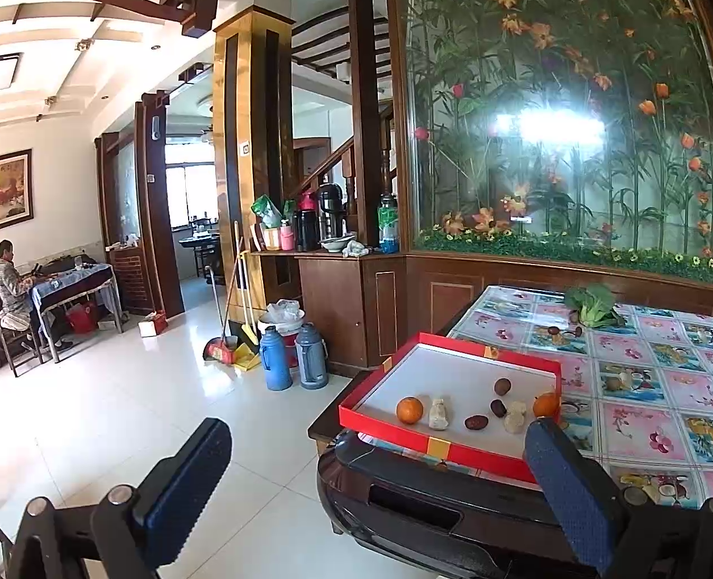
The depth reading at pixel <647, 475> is 25 cm.
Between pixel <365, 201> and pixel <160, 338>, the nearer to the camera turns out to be pixel <365, 201>.
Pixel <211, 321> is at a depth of 318 cm.
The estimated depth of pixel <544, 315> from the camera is 76 cm.
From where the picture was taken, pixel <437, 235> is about 176 cm away.
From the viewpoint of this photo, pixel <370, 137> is 181 cm away.
